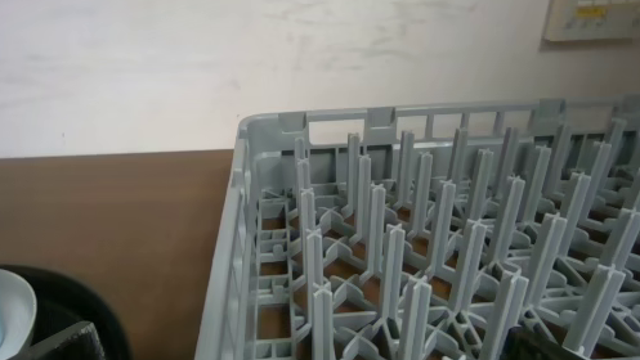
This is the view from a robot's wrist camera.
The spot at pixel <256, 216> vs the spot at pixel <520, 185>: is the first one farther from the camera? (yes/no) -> Yes
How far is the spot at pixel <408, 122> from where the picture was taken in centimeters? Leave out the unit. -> 50.8
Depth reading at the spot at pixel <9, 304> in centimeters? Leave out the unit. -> 30.8
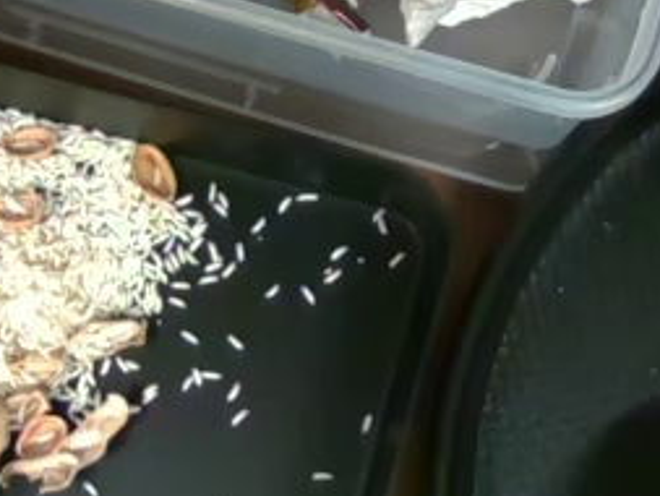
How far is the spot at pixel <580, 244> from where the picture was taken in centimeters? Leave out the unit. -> 28.8
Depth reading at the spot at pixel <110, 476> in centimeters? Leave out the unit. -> 30.2
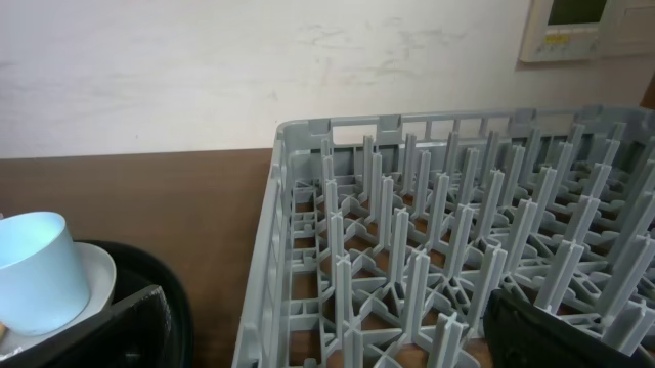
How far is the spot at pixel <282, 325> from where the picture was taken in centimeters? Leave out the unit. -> 24.3
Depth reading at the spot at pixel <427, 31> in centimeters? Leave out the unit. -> 53.5
